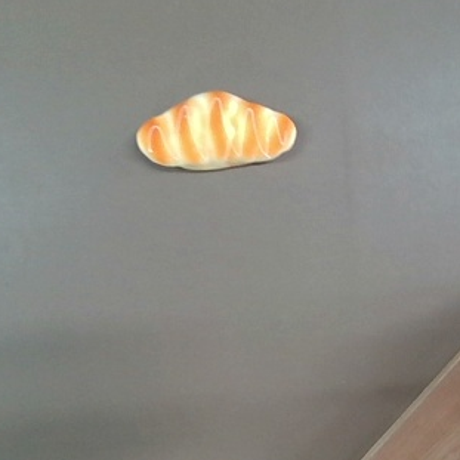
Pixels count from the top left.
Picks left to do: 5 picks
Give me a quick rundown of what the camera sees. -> A toy croissant with orange and cream stripes and thin white squiggles lies on a plain grey surface. A wood-toned area shows in the bottom right corner, and the rest of the grey surface is empty.
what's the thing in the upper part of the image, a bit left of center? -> a toy croissant
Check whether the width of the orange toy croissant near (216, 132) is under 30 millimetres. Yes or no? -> no
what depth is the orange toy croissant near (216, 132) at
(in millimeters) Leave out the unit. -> 474
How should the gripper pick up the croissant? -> Close the jaws across its narrow direction near the middle, with a gentle grip.
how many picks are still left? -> There are 5 picks left to do.
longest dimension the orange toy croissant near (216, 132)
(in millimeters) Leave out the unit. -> 129
